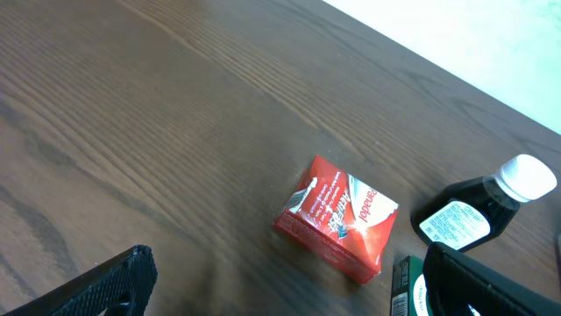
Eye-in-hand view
**How far ahead of the fingertips is the white cap, measured along the gripper's pointing direction in cm? Use a full sentence.**
The axial distance from the jaws to the white cap is 9.9 cm.

**Does the hand's line of travel pass the red box at (337, 216) at a distance of 3.6 cm or less?**
no

**Work out how much the end effector should move sideways and vertically to point at the green box at (409, 302). In cm, please. Use a full sentence.**
To point right at the green box at (409, 302), I need to shift 9.3 cm right and 11.0 cm down.

**In the left-right direction, how far is the white cap from the fingers in cm? Use a full sentence.**
The side offset from the fingertips to the white cap works out to 16.9 cm right.

**In the photo, does the bottle appear to the left of the hand?**
no

**Suppose you drive the end effector forward by 20 cm. Would you still come up short of the green box at (409, 302)?**
no

**If the hand keeps moving straight where it points, how far until the fingertips are level with the bottle in cm? Use a full sentence.**
Ignoring sideways offset, the bottle is ahead of the fingertips along the gripper's pointing direction by 11.5 cm.

